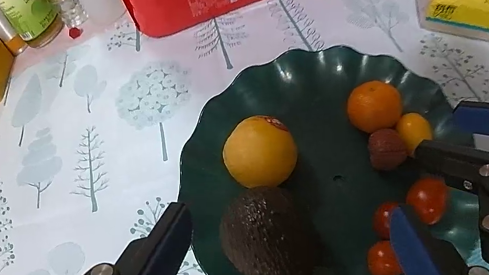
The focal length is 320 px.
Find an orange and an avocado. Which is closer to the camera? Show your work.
Orange: pixel (374, 104), depth ≈ 24.6 cm
Avocado: pixel (267, 239), depth ≈ 17.9 cm
Comparison: 17.9 < 24.6
Answer: avocado
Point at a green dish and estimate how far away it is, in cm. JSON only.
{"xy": [334, 182], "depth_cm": 25.1}
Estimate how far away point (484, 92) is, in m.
0.293
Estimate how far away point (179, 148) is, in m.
0.279
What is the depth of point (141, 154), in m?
0.278
